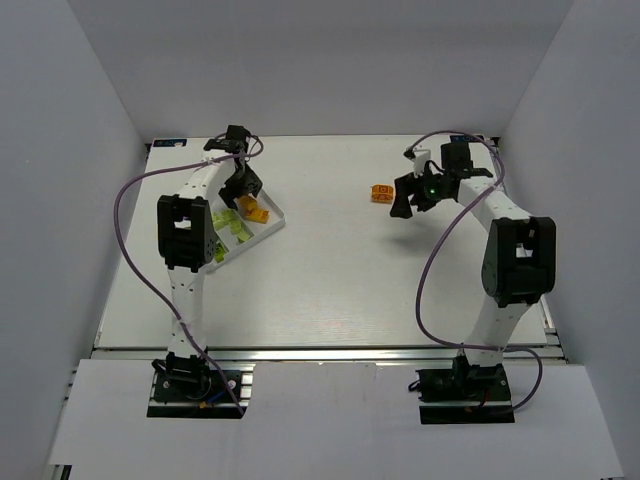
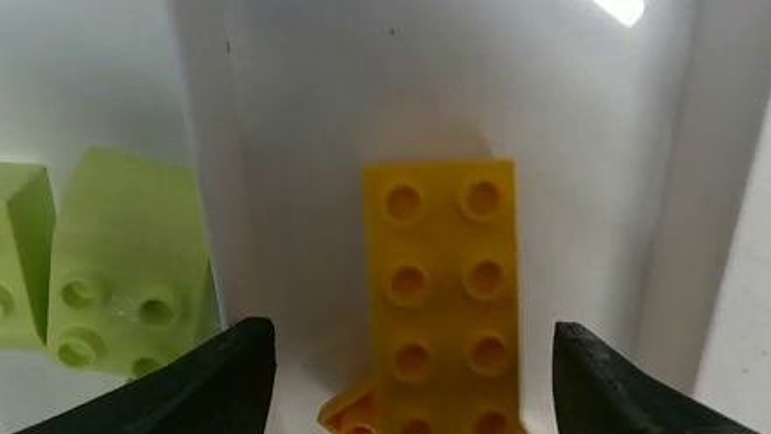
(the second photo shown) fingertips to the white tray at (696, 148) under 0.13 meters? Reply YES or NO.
YES
